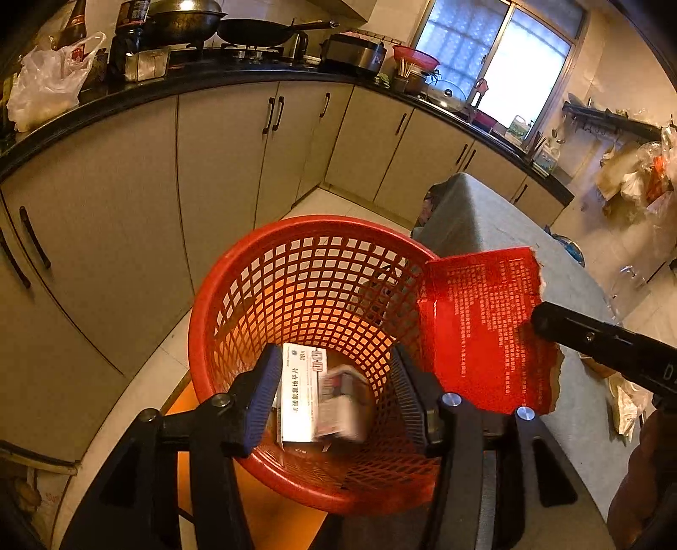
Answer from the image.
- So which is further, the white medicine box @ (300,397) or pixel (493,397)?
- The white medicine box @ (300,397) is more distant.
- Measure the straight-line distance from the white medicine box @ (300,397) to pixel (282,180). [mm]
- My estimate is 1031 millimetres.
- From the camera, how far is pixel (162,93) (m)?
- Looks like 0.298 metres.
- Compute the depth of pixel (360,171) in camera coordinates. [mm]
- It's roughly 1478 millimetres from the lens.
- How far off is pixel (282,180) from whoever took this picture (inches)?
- About 41.8 inches.
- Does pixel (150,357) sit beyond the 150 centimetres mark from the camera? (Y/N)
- N
